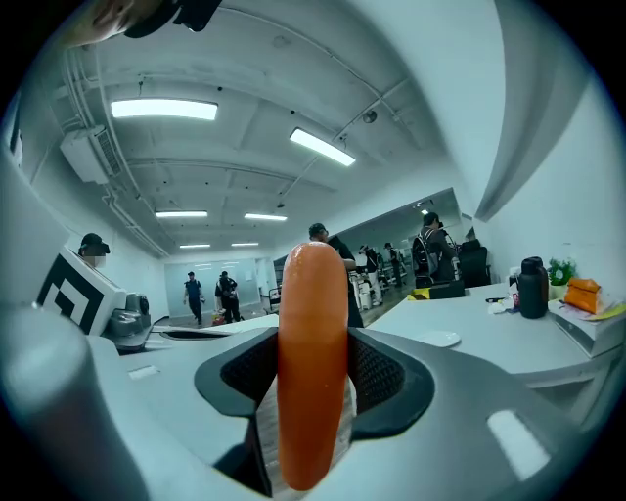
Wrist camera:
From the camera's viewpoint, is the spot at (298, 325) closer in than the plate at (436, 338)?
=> yep
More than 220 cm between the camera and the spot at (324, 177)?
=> yep
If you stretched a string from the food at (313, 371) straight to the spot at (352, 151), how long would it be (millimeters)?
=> roughly 3243 mm
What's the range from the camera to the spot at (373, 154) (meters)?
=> Around 2.496 m.
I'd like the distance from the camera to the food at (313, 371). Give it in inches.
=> 3.0 in from the camera.
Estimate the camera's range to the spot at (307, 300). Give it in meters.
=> Around 0.083 m.
